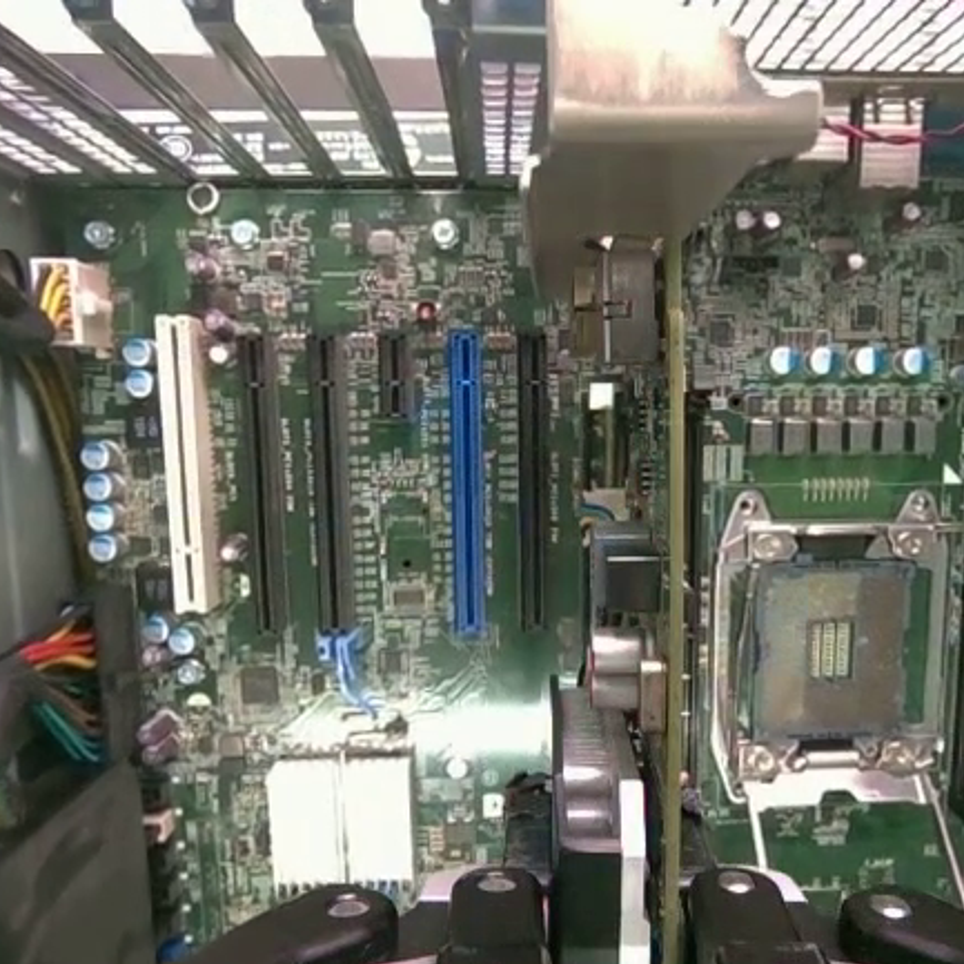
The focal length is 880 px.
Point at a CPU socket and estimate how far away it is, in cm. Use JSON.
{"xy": [829, 648], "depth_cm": 28.3}
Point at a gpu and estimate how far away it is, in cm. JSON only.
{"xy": [673, 648], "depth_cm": 12.4}
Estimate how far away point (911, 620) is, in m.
0.283
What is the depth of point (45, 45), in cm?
16.0
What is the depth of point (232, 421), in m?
0.262
